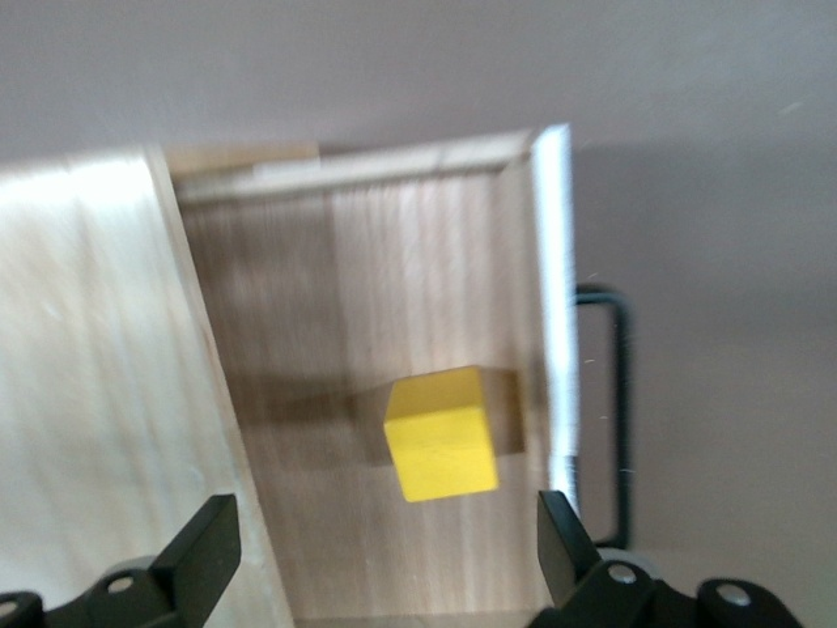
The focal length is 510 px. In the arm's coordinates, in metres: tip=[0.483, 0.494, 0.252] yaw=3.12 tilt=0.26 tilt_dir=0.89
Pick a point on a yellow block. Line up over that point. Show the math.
Yellow block: pixel (441, 433)
Going straight down, the gripper lands at: (436, 352)
Gap right in the picture ≈ 0.008 m
Gap up in the picture ≈ -0.025 m
Picture right, in the arm's axes = (cos(yaw), sin(yaw)) = (cos(3.12), sin(3.12)) = (-1.000, 0.022)
Picture up, in the arm's axes = (-sin(yaw), cos(yaw)) = (-0.022, -1.000)
Move = gap right * picture right + gap up * picture up = 0.008 * (-1.000, 0.022) + (-0.025) * (-0.022, -1.000) = (-0.007, 0.025) m
Target = tip + move = (0.483, 0.494) + (-0.007, 0.025) = (0.476, 0.519) m
Distance to move = sqrt((-0.007)^2 + 0.025^2) = 0.026 m
Already lined up (within 0.02 m)? 0.026 >= 0.02, so no
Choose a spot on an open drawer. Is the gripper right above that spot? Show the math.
Open drawer: pixel (392, 261)
Going straight down, the gripper lands at: (436, 352)
Gap right in the picture ≈ -0.022 m
Gap up in the picture ≈ 0.052 m
Picture right, in the arm's axes = (cos(yaw), sin(yaw)) = (cos(3.12), sin(3.12)) = (-1.000, 0.022)
Picture up, in the arm's axes = (-sin(yaw), cos(yaw)) = (-0.022, -1.000)
Move = gap right * picture right + gap up * picture up = -0.022 * (-1.000, 0.022) + 0.052 * (-0.022, -1.000) = (0.021, -0.052) m
Target = tip + move = (0.483, 0.494) + (0.021, -0.052) = (0.504, 0.442) m
Distance to move = sqrt(0.021^2 + (-0.052)^2) = 0.056 m
Lined up (within 0.02 m)? 0.056 >= 0.02, so no
